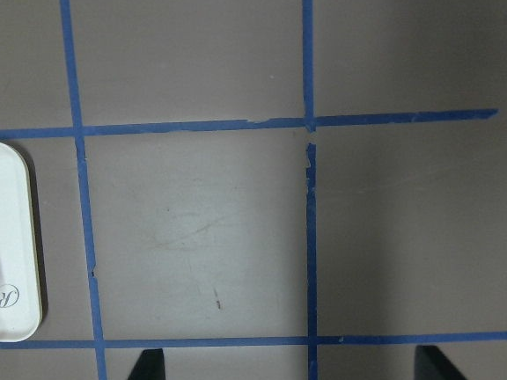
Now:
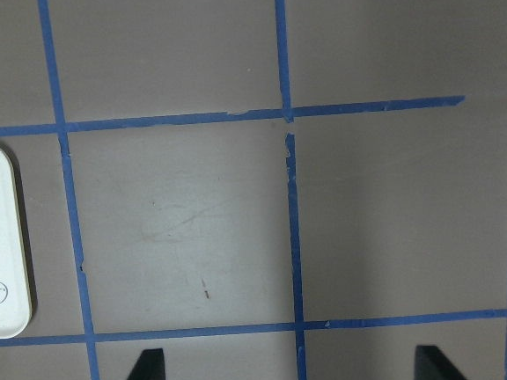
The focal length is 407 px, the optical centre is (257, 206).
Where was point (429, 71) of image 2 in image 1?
[457, 83]
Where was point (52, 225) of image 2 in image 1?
[65, 229]
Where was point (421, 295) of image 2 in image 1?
[440, 314]
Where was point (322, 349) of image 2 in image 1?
[336, 365]
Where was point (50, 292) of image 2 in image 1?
[61, 296]
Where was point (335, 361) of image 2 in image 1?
[349, 379]
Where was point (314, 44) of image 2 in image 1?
[339, 52]
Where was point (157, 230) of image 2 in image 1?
[171, 238]
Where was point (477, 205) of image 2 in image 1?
[503, 223]
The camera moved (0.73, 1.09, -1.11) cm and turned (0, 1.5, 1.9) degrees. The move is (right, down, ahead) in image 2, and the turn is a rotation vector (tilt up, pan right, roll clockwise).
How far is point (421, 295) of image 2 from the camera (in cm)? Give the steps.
Match in image 1: (440, 314)
Lens distortion: small
Corrected for the turn = (440, 314) rotated by (0, -1.5, -1.9) degrees = (431, 307)
Parallax in y = 307 - 295 = 12 px
Pixels from centre = 307 - 206 = 101 px
Depth = (focal length * move down - pixels from centre * move ahead) / parallax = (407 * 1.09 - 101 * (-1.11)) / 12 = (443.63 - (-112.11)) / 12 = 555.74 / 12 = 46.3 cm
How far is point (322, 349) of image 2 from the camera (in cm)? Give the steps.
Match in image 1: (336, 365)
Lens distortion: small
Corrected for the turn = (336, 365) rotated by (0, -1.5, -1.9) degrees = (330, 362)
Parallax in y = 362 - 349 = 13 px
Pixels from centre = 362 - 206 = 156 px
Depth = (focal length * move down - pixels from centre * move ahead) / parallax = (407 * 1.09 - 156 * (-1.11)) / 13 = (443.63 - (-173.16)) / 13 = 616.79 / 13 = 47.4 cm
